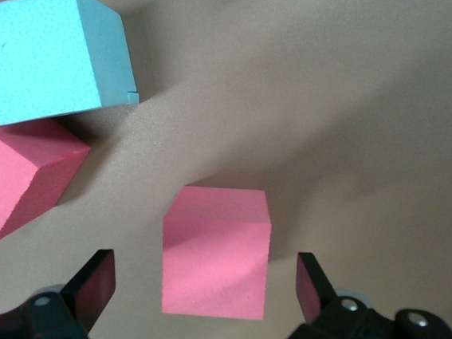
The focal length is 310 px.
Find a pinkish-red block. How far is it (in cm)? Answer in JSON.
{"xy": [217, 264], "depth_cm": 17.3}
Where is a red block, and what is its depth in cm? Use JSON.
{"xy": [8, 171], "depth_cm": 16.9}
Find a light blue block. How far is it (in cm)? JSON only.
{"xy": [49, 52], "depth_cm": 15.3}
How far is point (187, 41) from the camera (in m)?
0.207
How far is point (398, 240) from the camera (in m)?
0.226
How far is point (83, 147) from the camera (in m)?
0.217
